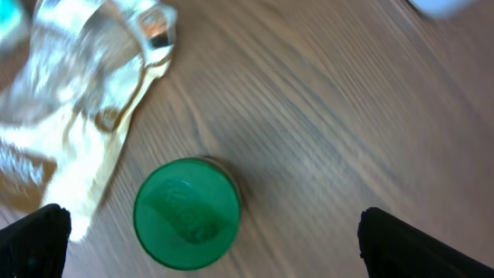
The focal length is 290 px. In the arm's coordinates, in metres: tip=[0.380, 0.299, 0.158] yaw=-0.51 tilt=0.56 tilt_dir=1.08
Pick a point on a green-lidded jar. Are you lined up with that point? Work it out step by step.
Green-lidded jar: pixel (187, 204)
Going straight down, the gripper lands at: (222, 190)
Offset right in the picture ≈ -0.021 m
Offset up in the picture ≈ -0.008 m
Picture right, in the arm's axes = (cos(yaw), sin(yaw)) = (cos(-0.51), sin(-0.51)) = (0.873, -0.488)
Picture up, in the arm's axes = (-sin(yaw), cos(yaw)) = (0.488, 0.873)
Move = offset right * picture right + offset up * picture up = -0.021 * (0.873, -0.488) + (-0.008) * (0.488, 0.873) = (-0.022, 0.003) m
Target = tip + move = (0.380, 0.299) + (-0.022, 0.003) = (0.358, 0.302) m
Length of the move = sqrt((-0.022)^2 + 0.003^2) = 0.022 m
Lined up (within 0.02 m)? 0.022 >= 0.02, so no
